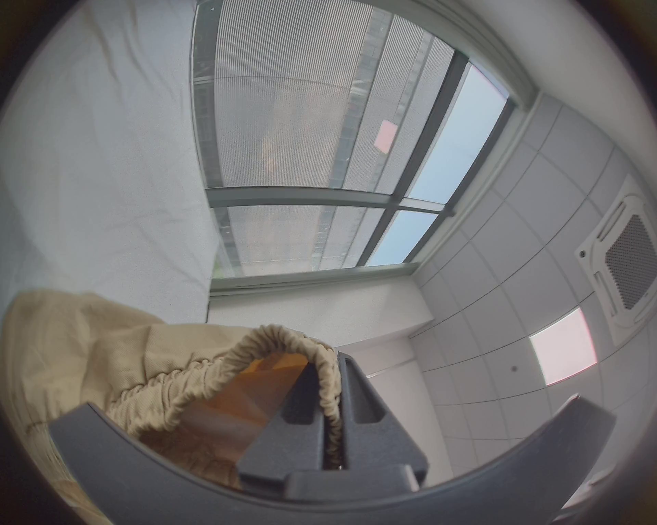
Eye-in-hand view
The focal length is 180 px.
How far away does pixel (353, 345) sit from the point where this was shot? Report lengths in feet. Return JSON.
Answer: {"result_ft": 6.5}
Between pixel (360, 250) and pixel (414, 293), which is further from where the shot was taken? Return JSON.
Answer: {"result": "pixel (414, 293)"}
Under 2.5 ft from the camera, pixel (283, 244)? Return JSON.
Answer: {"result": false}
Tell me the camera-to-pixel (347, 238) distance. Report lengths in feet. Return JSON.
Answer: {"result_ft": 6.2}
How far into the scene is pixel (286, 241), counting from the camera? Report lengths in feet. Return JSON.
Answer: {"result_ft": 5.5}
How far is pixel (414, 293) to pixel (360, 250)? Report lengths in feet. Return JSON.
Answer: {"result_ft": 3.7}
